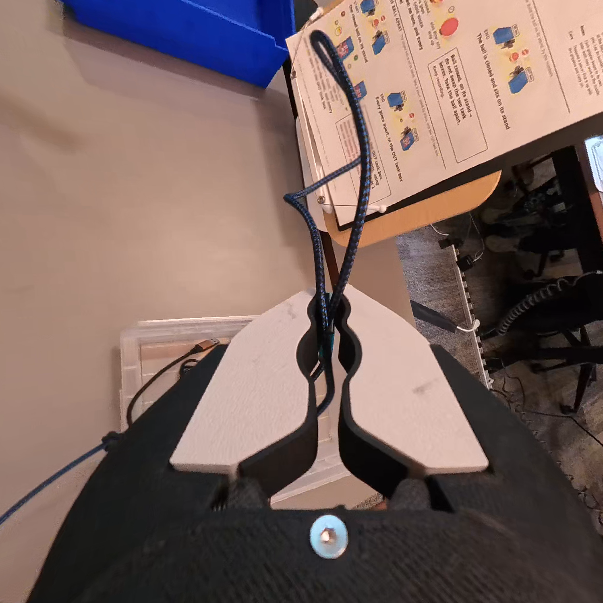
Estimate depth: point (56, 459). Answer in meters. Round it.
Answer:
Approximately 0.38 m.
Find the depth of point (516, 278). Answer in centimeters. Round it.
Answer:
Approximately 201 cm.
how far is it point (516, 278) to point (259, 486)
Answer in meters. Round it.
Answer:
Approximately 2.42 m.
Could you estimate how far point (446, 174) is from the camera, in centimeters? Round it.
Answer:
Approximately 38 cm.
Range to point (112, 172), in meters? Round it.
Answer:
Approximately 0.46 m.
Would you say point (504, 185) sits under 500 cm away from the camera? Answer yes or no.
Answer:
Yes.
